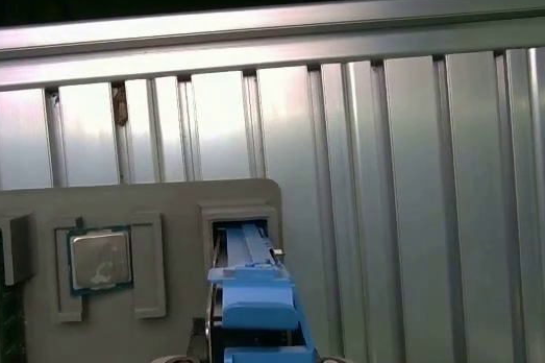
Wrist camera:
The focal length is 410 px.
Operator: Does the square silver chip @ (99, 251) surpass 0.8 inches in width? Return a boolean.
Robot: True
